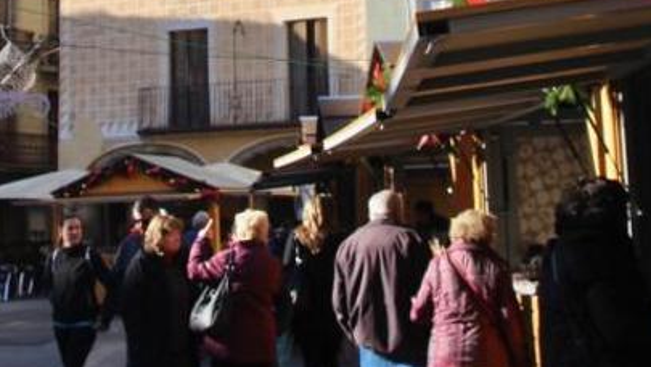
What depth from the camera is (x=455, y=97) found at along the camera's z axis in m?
6.53

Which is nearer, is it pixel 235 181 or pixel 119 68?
pixel 235 181

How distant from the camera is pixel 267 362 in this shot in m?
7.24

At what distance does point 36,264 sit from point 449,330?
25730mm

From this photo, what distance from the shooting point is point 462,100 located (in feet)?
22.1

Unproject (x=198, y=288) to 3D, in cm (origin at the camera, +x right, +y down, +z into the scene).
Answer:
(-89, 74, 825)

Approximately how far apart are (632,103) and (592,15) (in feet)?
5.59

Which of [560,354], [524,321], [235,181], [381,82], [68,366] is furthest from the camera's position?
[235,181]

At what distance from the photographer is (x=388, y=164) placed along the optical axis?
13616mm

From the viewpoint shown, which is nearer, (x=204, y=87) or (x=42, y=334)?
(x=42, y=334)

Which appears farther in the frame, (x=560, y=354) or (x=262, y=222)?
(x=262, y=222)

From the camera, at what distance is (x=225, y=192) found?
16421 mm

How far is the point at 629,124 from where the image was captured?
5.97 meters

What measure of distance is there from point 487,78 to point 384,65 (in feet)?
13.9

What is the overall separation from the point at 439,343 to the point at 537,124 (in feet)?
10.0

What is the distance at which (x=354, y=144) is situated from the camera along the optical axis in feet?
33.0

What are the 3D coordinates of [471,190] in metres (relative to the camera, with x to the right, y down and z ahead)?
(1.24, 0.06, 9.81)

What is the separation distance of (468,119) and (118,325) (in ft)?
41.8

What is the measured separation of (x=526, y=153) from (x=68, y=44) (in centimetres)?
2083

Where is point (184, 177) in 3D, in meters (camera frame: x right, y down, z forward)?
(-1.93, -0.08, 15.91)

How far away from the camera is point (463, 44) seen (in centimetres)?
474

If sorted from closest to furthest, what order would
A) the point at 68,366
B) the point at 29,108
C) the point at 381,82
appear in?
the point at 68,366 < the point at 381,82 < the point at 29,108

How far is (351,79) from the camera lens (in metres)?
26.2
